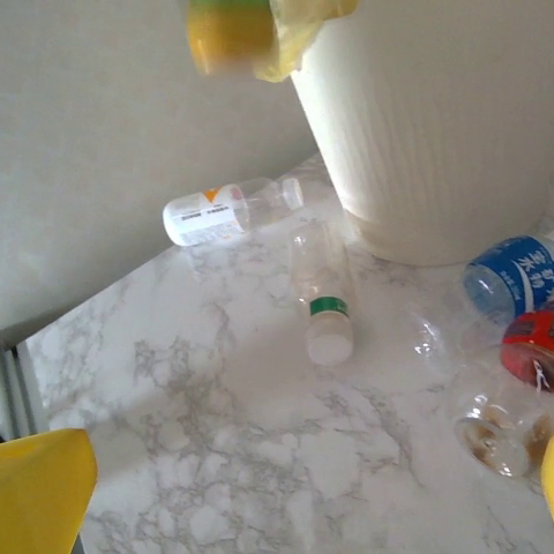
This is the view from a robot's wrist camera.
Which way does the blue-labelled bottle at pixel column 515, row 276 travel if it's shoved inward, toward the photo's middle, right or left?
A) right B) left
B
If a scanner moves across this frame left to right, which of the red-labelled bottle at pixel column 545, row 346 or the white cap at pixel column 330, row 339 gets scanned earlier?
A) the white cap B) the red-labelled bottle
A
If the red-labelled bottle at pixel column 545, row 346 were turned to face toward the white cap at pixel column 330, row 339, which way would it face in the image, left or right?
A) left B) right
A
